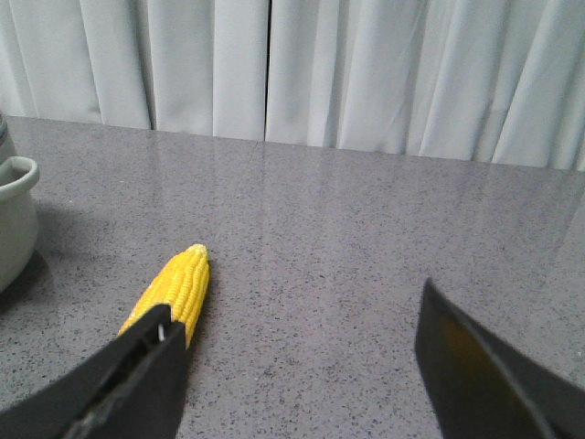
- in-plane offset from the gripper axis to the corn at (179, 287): left 0.096 meters, then down 0.121 meters
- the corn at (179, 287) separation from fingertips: 0.275 meters
